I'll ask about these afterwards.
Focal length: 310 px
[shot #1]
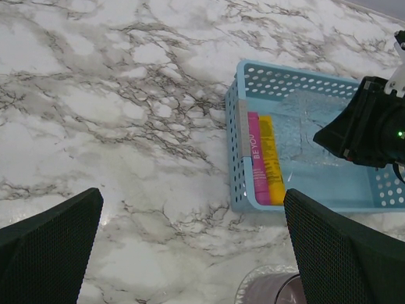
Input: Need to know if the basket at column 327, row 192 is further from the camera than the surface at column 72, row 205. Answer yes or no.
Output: yes
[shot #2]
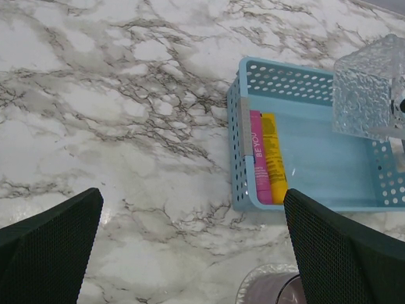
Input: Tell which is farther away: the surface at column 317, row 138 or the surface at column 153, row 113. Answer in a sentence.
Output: That would be the surface at column 317, row 138.
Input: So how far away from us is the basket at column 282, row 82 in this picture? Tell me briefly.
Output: Maybe 47.6 cm.
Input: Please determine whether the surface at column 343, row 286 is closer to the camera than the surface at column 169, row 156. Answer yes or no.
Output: yes
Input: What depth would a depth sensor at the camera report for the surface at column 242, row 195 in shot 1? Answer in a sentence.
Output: It's 38.6 cm away.
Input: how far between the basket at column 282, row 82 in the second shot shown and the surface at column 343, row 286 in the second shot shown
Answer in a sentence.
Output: It's about 42.4 cm.
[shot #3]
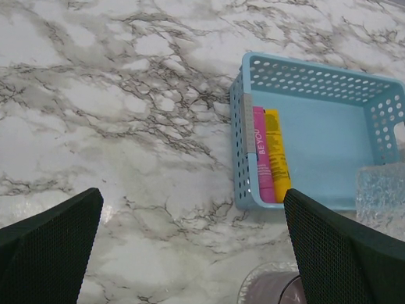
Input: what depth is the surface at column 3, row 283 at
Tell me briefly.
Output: 7.9 cm or so.
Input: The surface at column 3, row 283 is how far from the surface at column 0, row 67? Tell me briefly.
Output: Around 39.9 cm, point to point.
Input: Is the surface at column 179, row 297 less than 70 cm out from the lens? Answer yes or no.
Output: yes
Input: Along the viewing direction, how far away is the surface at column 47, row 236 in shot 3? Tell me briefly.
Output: Approximately 10.0 cm.
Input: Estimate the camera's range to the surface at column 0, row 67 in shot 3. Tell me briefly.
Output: 39.1 cm.
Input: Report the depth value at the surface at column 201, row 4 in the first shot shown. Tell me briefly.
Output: Looks like 55.1 cm.
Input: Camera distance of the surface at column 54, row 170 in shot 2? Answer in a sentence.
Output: It's 37.8 cm away.
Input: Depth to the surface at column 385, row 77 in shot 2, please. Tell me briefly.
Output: About 32.5 cm.
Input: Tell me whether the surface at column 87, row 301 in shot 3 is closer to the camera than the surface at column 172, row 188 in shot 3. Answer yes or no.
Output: yes
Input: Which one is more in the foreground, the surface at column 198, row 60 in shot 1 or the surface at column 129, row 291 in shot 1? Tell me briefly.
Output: Going with the surface at column 129, row 291 in shot 1.
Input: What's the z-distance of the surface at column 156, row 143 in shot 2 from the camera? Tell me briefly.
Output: 43.0 cm or so.
